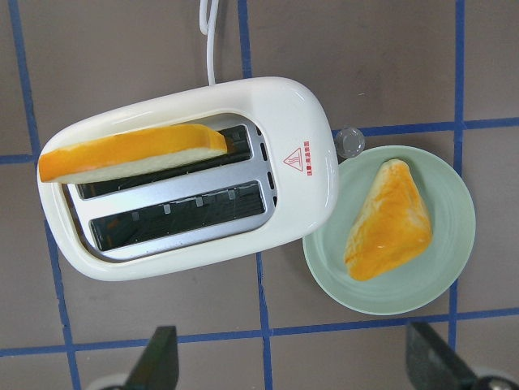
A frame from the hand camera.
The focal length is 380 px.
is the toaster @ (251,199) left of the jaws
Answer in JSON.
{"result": true}
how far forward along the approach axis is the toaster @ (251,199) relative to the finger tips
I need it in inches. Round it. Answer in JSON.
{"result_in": 6}
